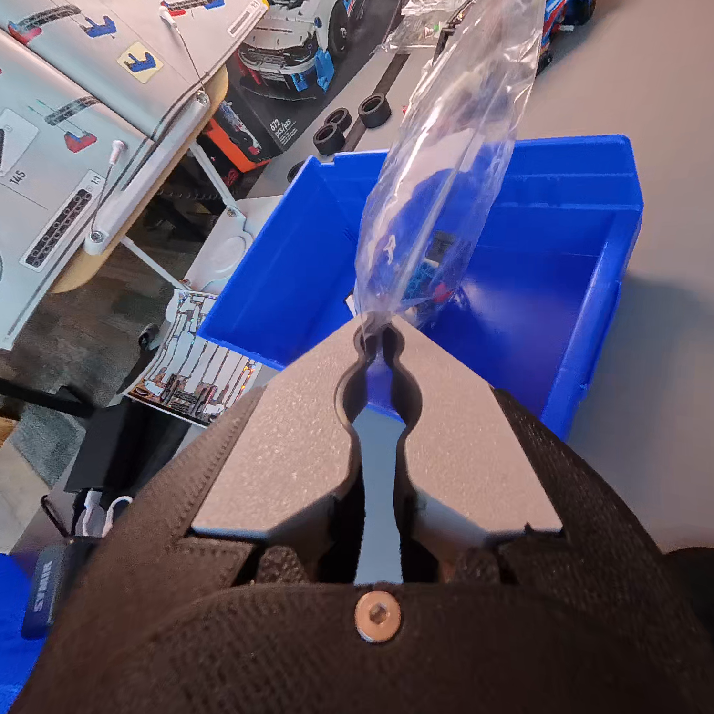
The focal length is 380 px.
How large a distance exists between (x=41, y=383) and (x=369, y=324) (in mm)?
2762

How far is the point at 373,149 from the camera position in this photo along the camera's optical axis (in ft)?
1.707

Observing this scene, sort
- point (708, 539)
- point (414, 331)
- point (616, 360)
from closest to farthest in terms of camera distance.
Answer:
point (414, 331) < point (708, 539) < point (616, 360)

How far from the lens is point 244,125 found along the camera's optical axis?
1.974 feet

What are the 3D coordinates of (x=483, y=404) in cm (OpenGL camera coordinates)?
(3.1, -1.1, -9.0)

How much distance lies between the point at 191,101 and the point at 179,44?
64mm

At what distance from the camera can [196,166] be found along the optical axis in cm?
217.9

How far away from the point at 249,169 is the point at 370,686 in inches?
31.09

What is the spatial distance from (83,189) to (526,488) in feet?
1.548

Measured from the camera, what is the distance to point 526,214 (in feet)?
0.997

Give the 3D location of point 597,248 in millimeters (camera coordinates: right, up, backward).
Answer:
(195, 89, -295)

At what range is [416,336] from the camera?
0.381 ft

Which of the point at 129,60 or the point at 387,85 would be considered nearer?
the point at 129,60

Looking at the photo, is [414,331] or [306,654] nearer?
[306,654]

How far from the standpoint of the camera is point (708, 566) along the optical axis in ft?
0.622

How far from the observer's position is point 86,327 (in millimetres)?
2316

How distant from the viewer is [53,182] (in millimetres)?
376

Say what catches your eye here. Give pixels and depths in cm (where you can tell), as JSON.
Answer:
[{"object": "clear plastic bag", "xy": [448, 134]}, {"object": "part-built blue car", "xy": [567, 5], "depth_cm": 41.9}, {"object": "open instruction booklet", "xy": [46, 69], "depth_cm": 35.8}, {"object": "open blue bin", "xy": [567, 243], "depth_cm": 30.7}]
